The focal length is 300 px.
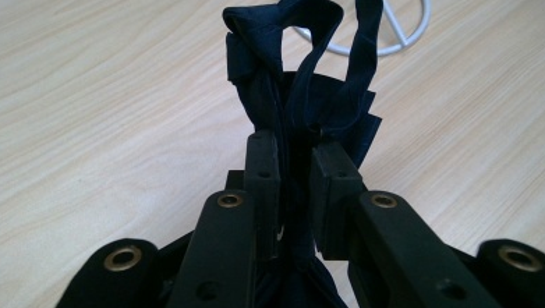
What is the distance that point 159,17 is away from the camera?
259 mm

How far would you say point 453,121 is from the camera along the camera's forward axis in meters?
0.237

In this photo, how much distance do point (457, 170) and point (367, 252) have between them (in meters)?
0.186

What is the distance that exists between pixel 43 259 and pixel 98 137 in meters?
0.085

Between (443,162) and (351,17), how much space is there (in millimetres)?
147

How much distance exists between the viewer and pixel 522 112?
0.245 m

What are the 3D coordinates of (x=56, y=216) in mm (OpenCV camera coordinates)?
(-140, 41, 192)

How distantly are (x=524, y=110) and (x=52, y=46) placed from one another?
386 millimetres

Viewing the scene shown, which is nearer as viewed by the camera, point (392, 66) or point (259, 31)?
point (259, 31)

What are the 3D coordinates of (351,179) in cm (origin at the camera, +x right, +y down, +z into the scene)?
(2.2, 0.7, 8.3)

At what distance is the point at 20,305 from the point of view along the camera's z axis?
172mm

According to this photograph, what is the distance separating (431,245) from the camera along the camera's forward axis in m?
0.061

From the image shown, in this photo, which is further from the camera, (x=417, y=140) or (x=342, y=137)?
(x=417, y=140)

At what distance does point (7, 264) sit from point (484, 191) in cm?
31.8

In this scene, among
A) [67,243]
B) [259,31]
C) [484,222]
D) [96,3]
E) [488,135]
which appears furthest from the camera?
[96,3]

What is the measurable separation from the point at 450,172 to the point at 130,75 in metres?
0.253

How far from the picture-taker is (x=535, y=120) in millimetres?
242

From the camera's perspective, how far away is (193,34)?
0.255 m

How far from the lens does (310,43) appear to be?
0.255 m

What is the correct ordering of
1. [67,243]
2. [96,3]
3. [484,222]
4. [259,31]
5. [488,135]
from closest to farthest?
[259,31] < [67,243] < [484,222] < [488,135] < [96,3]

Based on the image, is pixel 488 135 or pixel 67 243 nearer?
pixel 67 243

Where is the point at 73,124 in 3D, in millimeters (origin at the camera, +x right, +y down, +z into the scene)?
(-145, -21, 217)

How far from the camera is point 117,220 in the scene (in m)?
0.194
